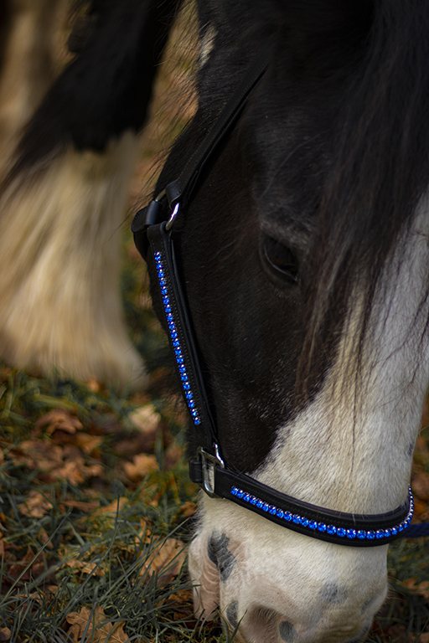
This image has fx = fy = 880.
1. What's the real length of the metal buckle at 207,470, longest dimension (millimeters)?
47
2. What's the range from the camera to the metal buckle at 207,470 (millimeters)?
813
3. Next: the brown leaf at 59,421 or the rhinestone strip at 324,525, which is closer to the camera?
rhinestone strip
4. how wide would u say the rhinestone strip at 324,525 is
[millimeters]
7
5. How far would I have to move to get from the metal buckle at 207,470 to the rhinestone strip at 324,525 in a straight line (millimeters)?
146
